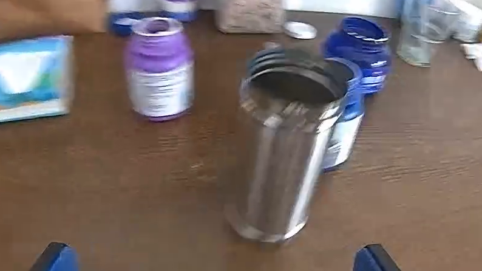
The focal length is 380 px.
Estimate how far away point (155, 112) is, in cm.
39.1
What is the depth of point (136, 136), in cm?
38.8
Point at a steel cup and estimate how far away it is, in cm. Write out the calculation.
Location: (281, 146)
Edge pixels: (240, 130), (323, 158)
Size in pixels = √((323 - 240)² + (158 - 130)²) = 88 px
Real size ≈ 5.7 cm
Distance = focal length · real size / size in pixels = 380 · 5.7 / 88 = 24.6 cm
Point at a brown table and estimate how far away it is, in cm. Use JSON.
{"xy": [96, 195], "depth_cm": 33.1}
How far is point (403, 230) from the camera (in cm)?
31.1
